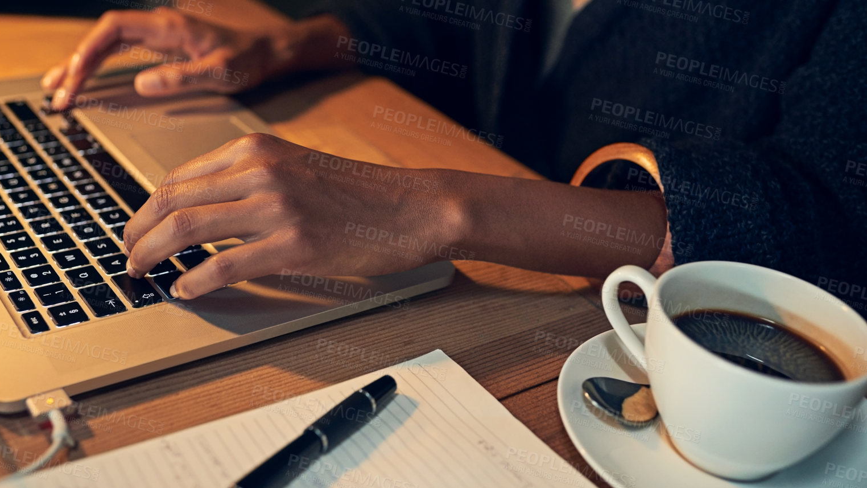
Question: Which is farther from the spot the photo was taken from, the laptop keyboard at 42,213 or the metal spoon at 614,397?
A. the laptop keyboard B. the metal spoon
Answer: A. the laptop keyboard

